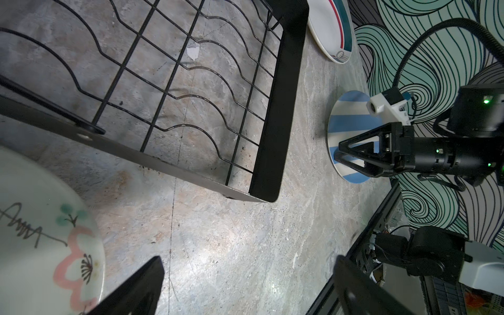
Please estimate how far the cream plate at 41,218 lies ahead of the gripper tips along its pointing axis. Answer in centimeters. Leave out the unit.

3.6

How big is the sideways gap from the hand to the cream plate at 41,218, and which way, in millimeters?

left: 146

